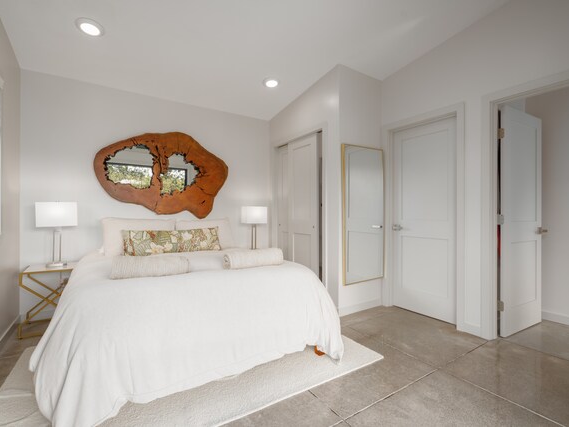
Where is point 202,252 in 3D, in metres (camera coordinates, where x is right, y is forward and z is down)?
(-0.82, 3.06, 0.39)

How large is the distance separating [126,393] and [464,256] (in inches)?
111

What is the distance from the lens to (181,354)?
167 cm

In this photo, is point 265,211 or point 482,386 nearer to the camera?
point 482,386

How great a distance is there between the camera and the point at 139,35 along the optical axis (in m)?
2.59

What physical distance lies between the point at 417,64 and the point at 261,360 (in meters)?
3.21

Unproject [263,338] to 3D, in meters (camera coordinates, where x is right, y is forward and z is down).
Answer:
(-0.13, 1.96, 0.80)

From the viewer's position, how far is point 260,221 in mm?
3860

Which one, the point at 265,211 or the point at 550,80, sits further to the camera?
the point at 265,211

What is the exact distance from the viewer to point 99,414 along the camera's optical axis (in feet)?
4.69

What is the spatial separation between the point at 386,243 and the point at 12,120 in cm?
387

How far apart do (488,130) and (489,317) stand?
1618mm

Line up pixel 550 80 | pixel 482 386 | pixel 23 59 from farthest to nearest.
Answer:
pixel 23 59 → pixel 550 80 → pixel 482 386

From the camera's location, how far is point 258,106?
4.02m

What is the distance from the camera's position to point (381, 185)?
3.50m

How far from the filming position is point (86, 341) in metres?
1.46

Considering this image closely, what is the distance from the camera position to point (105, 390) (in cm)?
145

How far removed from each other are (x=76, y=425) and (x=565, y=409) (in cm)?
254

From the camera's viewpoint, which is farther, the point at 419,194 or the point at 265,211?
the point at 265,211

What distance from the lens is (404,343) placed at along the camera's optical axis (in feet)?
8.42

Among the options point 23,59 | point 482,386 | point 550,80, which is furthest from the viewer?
point 23,59

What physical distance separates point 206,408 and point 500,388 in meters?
1.80

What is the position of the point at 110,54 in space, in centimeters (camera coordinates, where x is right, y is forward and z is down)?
(-160, 282, -146)
